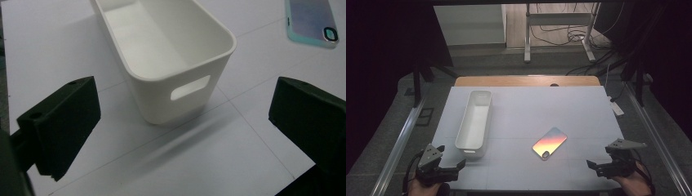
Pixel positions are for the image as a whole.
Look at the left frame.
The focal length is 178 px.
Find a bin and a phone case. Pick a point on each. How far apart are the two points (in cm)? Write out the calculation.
Bin: at (163, 61), depth ≈ 26.4 cm
Phone case: at (313, 20), depth ≈ 31.1 cm
Offset across the image ≈ 27.4 cm
Depth offset = 31.1 - 26.4 = 4.7 cm
Distance = √(offset across the image² + depth offset²) = √(27.4² + 4.7²) = 27.8 cm
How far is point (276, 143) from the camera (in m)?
0.200
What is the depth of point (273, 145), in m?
0.199
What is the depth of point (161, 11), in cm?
27.1
